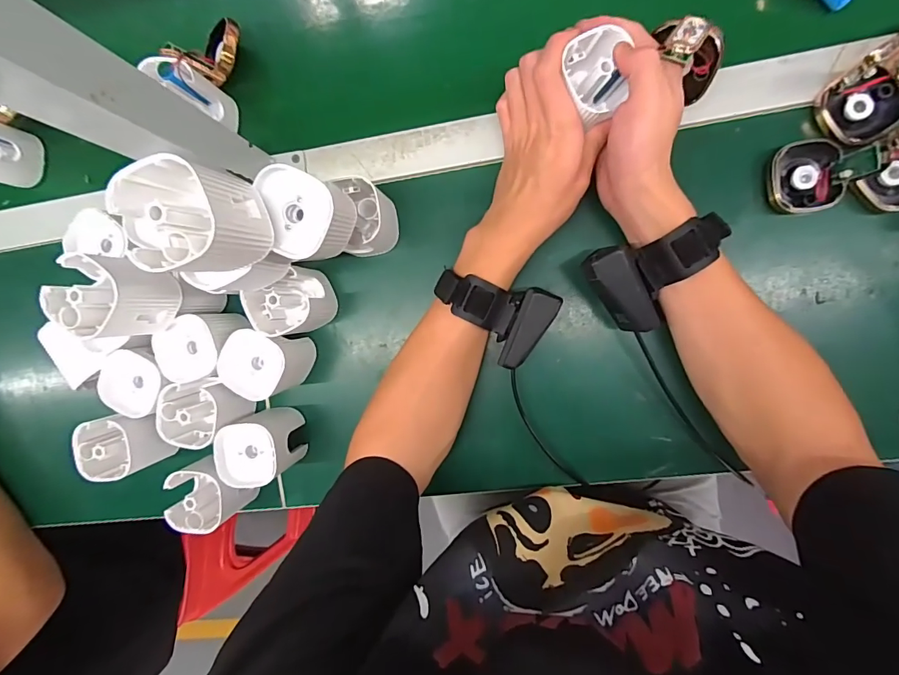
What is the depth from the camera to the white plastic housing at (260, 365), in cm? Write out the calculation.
Edge pixels: (216, 363), (314, 362)
Actual size across the view ≈ 8.7 cm
Apparent size = √((314 - 216)² + (363 - 362)²) = 98 px
Focal length ≈ 430 px
Distance = focal length × actual size / apparent size = 430 × 8.7 / 98 = 38.2 cm
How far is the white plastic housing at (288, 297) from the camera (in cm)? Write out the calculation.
Edge pixels: (251, 324), (330, 283)
Actual size across the view ≈ 7.9 cm
Apparent size = √((330 - 251)² + (324 - 283)²) = 89 px
Distance = focal length × actual size / apparent size = 430 × 7.9 / 89 = 38.2 cm
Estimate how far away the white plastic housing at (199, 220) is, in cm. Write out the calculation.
Edge pixels: (106, 210), (267, 210)
Actual size across the view ≈ 9.2 cm
Apparent size = 267 - 106 = 161 px
Distance = focal length × actual size / apparent size = 430 × 9.2 / 161 = 24.6 cm
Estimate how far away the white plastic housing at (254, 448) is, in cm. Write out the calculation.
Edge pixels: (212, 448), (307, 448)
Actual size across the view ≈ 8.8 cm
Apparent size = 307 - 212 = 95 px
Distance = focal length × actual size / apparent size = 430 × 8.8 / 95 = 39.8 cm
